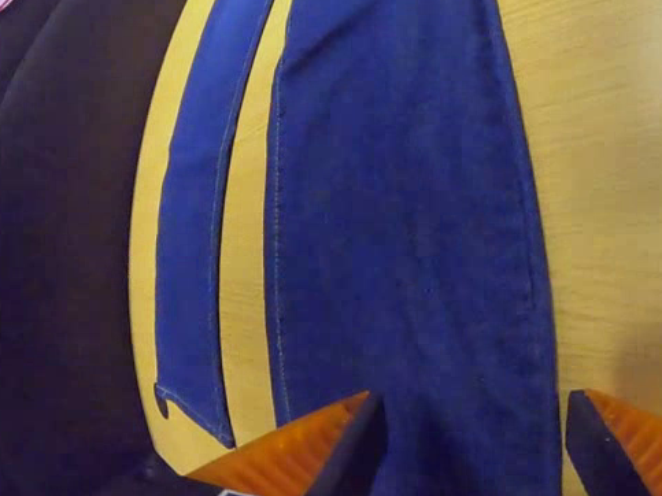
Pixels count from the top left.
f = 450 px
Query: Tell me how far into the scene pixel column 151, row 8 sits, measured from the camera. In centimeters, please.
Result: approximately 66.3 centimeters
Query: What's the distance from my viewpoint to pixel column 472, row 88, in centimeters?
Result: approximately 17.1 centimeters
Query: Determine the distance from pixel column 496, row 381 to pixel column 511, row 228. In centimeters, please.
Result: approximately 6.8 centimeters
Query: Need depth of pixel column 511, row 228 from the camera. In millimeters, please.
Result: approximately 152 millimeters
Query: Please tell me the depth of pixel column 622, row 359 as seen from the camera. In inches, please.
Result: approximately 4.6 inches
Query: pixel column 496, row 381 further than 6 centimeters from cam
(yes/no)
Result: yes
